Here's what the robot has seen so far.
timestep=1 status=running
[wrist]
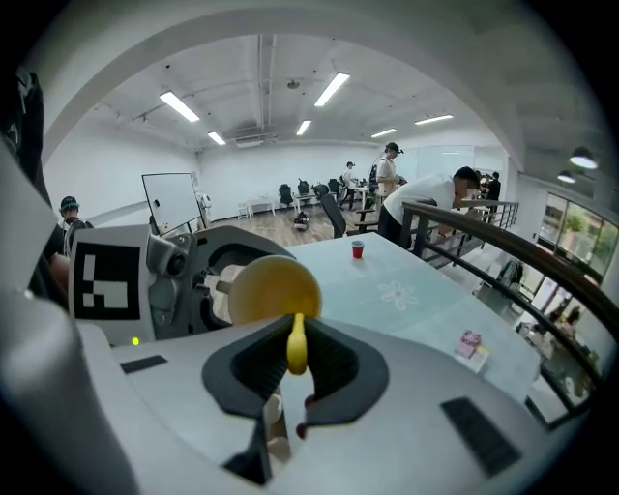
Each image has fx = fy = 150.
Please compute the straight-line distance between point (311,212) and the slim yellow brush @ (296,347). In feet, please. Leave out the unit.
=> 17.3
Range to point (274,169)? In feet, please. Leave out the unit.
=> 16.9
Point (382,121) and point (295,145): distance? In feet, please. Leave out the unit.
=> 11.1
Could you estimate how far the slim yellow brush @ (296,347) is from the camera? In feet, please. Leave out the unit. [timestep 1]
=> 0.3
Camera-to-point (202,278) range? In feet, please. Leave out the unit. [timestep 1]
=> 0.4
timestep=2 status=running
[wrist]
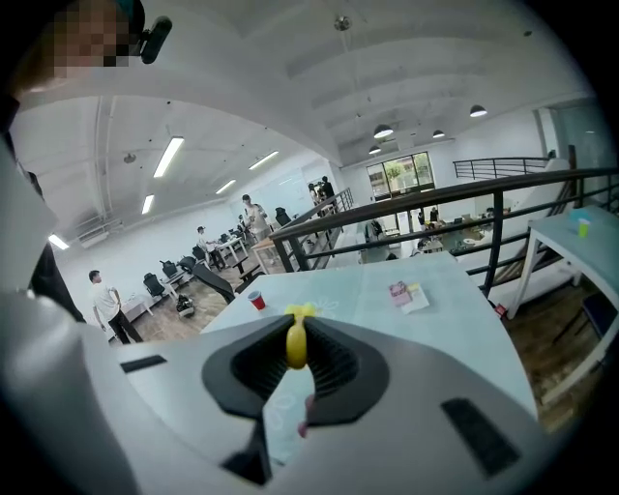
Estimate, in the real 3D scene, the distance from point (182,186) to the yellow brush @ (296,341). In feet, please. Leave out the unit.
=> 20.1
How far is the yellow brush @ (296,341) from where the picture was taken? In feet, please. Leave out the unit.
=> 0.3
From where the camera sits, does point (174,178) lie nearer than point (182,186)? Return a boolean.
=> true
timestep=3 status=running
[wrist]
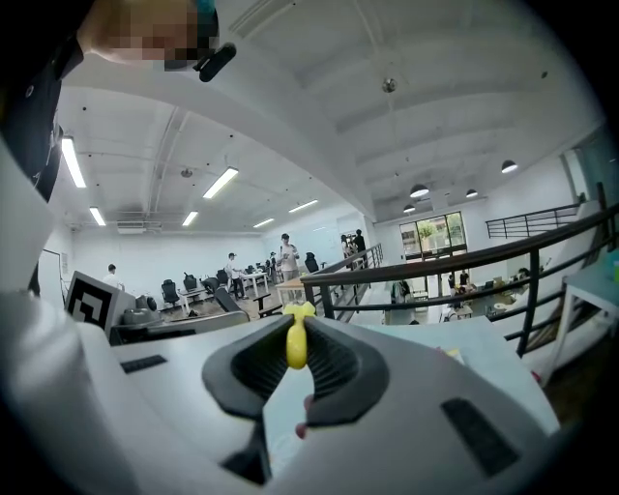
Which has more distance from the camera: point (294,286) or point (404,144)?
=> point (404,144)
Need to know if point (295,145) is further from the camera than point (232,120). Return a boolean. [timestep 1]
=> true
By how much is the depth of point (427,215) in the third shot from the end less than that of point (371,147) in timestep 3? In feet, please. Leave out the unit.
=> 7.8
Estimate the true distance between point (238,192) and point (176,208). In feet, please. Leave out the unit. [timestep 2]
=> 8.2
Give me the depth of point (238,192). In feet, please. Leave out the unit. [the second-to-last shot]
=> 18.6
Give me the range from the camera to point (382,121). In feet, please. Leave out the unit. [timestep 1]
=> 13.1
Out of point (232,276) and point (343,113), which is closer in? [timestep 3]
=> point (343,113)
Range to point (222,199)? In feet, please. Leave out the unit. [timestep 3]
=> 14.3
